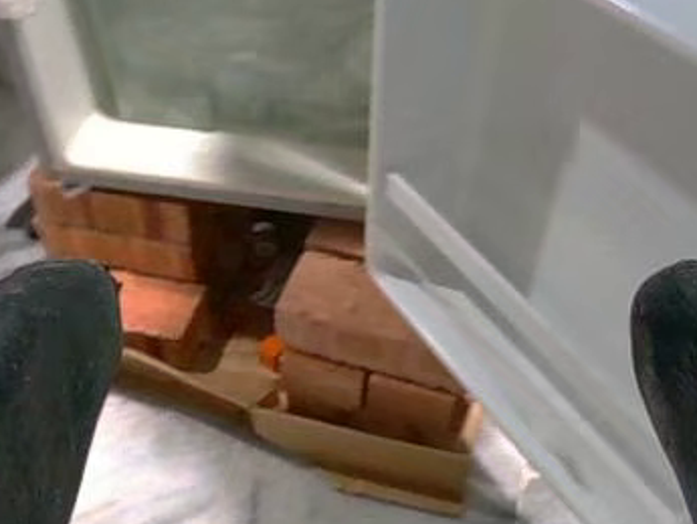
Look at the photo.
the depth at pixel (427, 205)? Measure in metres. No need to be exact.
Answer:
0.61m
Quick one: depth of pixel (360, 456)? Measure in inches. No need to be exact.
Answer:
35in
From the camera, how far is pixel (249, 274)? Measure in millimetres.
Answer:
1080mm
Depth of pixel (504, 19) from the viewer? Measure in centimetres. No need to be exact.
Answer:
49cm
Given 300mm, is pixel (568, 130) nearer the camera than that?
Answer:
No
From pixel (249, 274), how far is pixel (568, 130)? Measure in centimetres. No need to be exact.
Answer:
65cm
